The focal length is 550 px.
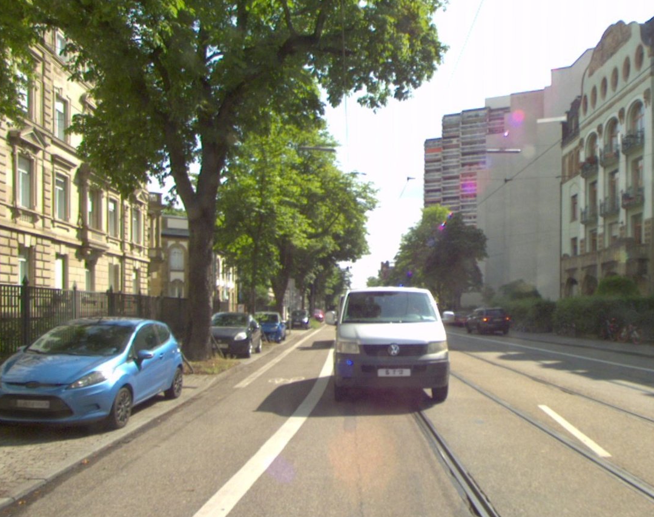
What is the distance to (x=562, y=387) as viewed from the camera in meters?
10.8

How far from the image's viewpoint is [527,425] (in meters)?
7.30

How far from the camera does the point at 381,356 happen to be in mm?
8292

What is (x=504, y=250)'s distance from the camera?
2870 inches

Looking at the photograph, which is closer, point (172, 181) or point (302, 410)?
point (302, 410)

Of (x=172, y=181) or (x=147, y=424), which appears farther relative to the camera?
(x=172, y=181)

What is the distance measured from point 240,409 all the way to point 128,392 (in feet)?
7.36

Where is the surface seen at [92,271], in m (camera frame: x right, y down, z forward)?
(-12.60, 0.88, 31.95)

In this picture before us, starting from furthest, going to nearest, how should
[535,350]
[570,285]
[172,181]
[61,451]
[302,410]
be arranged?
[570,285] → [535,350] → [172,181] → [302,410] → [61,451]

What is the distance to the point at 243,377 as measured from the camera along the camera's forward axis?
547 inches

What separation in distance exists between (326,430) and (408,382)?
1643 mm

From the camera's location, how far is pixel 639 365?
1528 cm

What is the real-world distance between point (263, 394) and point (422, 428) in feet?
15.1

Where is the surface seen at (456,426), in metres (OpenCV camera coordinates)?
(1.84, 2.35, 7.36)

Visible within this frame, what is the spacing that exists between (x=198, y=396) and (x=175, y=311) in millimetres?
15693

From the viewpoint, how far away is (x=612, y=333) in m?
23.7

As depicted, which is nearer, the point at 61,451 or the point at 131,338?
the point at 61,451

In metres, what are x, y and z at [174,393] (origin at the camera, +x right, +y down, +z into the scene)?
(-2.64, 2.42, 9.89)

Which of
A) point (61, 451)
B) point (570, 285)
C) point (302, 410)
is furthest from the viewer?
point (570, 285)

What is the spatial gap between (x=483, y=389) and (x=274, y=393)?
13.9ft

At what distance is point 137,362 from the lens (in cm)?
828

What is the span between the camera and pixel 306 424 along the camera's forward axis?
7860 millimetres

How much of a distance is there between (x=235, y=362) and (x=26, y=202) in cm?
1556
